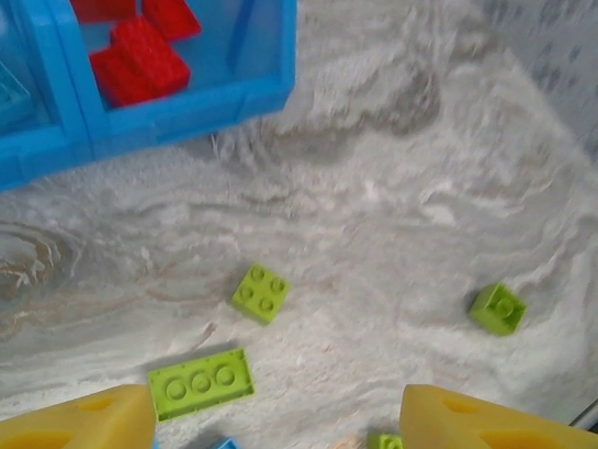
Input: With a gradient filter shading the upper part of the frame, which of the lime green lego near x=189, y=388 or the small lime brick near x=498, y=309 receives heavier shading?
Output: The small lime brick
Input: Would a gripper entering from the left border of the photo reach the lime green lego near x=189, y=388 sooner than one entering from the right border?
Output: Yes
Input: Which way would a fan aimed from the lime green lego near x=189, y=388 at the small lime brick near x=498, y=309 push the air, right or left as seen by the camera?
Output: Right
